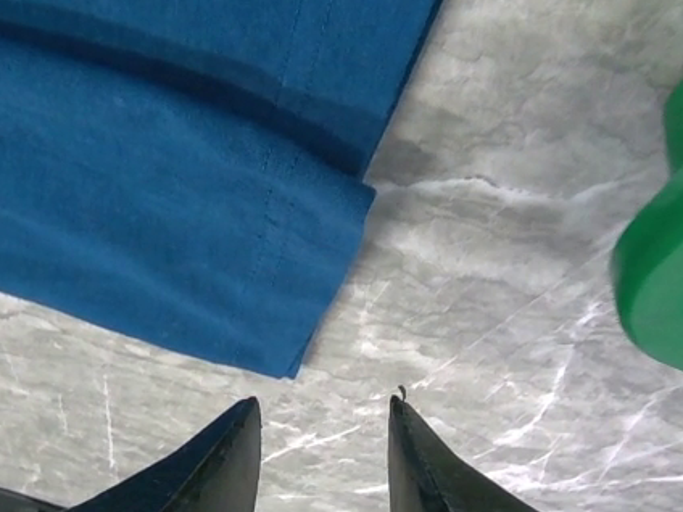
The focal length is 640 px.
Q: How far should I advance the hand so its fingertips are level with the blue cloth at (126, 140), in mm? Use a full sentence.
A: The gripper's remaining advance to be level with the blue cloth at (126, 140) is 65 millimetres.
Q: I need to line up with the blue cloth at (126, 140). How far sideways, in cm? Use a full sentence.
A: The lateral shift required before the jaws line up with the blue cloth at (126, 140) is 5.3 centimetres to the left.
